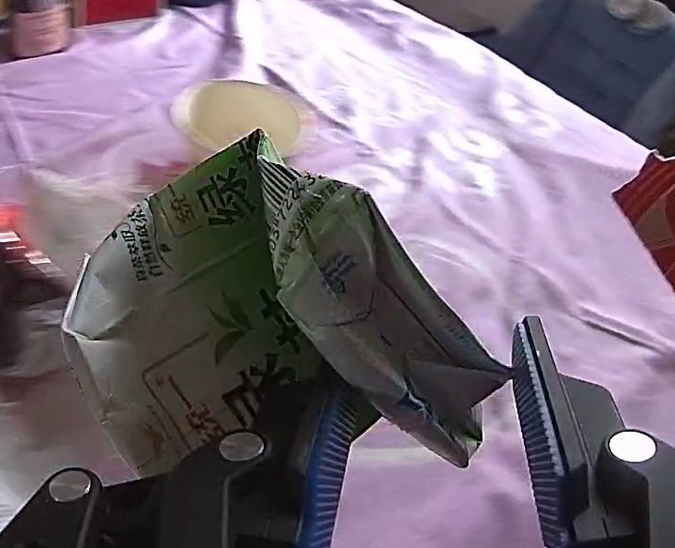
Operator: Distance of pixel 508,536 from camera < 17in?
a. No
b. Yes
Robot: b
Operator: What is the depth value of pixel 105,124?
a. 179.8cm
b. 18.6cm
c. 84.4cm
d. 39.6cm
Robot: d
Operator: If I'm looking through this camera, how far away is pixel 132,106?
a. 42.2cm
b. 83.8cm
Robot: a
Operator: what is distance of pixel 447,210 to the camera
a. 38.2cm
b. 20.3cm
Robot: a
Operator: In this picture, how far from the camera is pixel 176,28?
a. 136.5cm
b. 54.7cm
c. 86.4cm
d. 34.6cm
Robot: b
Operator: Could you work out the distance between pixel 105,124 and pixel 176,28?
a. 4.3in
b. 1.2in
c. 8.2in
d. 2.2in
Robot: c
